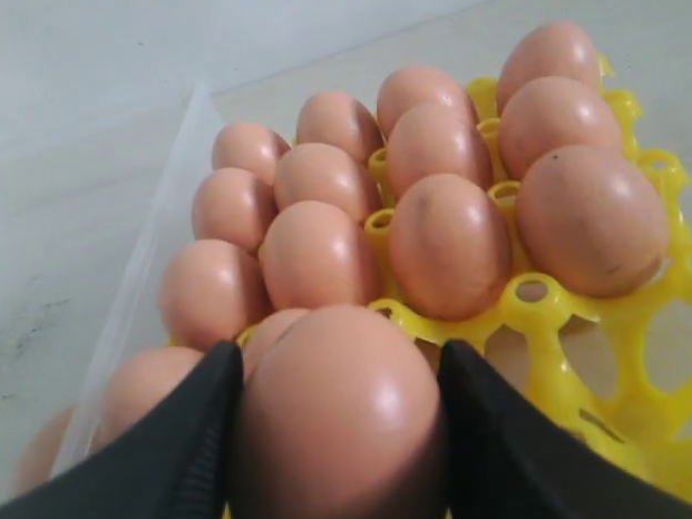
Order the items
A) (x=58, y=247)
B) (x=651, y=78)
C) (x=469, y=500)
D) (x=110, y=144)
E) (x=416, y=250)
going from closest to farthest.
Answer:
1. (x=469, y=500)
2. (x=416, y=250)
3. (x=651, y=78)
4. (x=58, y=247)
5. (x=110, y=144)

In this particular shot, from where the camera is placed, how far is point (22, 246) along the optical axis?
42.5 cm

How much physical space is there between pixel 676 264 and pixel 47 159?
1.862 ft

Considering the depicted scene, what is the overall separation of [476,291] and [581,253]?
0.108 feet

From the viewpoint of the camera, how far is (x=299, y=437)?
0.295ft

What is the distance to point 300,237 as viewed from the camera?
0.658 ft

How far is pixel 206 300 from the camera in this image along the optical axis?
206 millimetres

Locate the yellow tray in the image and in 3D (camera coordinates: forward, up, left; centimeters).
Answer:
(631, 325), at (16.4, -1.9, -8.4)

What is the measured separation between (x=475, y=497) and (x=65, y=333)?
292mm

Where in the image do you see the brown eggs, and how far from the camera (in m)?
[341,436], 0.089 m

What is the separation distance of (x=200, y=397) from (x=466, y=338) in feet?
0.348

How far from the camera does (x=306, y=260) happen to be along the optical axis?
0.197 meters

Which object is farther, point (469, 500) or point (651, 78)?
point (651, 78)

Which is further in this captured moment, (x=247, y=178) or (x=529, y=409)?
(x=247, y=178)

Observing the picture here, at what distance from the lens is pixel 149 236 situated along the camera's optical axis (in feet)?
0.876

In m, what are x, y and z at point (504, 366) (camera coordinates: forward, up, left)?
(0.169, -0.033, -0.048)

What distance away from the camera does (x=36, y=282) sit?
378 mm

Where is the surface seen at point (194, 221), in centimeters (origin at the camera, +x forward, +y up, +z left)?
(25.1, 1.8, 6.9)

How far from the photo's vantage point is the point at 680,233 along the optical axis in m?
0.171
